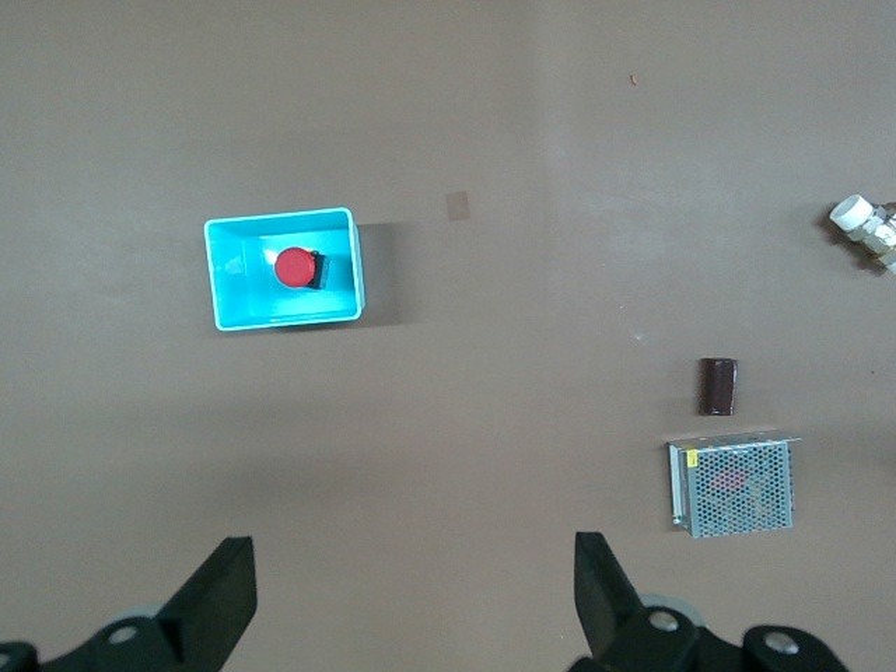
The real-world width of the red button @ (x=294, y=266) is close to 3.8 cm.
